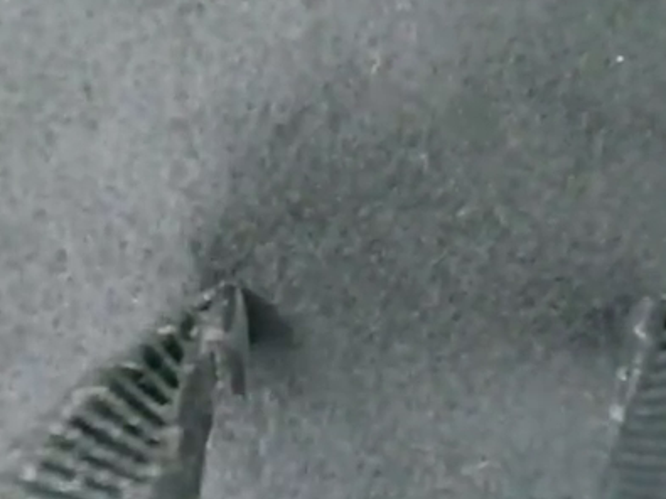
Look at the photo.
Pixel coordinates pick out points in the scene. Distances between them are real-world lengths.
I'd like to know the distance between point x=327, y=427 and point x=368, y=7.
6.3 cm.
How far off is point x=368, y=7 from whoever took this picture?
10.1 cm.
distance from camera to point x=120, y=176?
10.6 cm.
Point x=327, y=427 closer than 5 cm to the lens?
No.
